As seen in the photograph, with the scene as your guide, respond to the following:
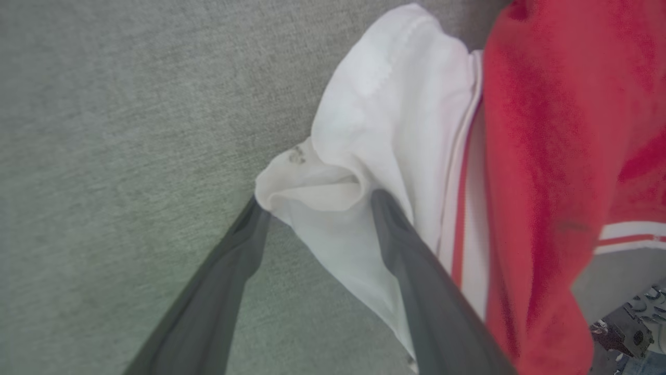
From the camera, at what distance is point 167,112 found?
9.5cm

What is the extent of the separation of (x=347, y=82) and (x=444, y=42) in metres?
0.045

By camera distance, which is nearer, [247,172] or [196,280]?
[196,280]

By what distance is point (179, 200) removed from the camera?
97mm

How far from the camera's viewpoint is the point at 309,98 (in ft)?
0.334

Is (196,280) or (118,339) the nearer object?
(196,280)

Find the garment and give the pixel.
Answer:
(547, 130)

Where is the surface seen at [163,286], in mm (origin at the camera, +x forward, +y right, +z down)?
(97, -65, 41)

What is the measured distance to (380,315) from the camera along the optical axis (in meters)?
0.109

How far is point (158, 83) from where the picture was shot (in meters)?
0.095

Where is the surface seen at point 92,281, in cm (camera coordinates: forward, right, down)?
(9.4, -9.2, 3.9)

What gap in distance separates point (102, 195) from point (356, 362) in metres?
0.126

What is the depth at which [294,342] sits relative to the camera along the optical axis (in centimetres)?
10.7

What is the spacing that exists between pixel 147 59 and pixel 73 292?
0.094 meters

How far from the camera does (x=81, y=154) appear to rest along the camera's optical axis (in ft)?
0.301

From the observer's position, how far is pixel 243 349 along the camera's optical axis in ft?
0.341

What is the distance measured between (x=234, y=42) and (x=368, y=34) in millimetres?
53
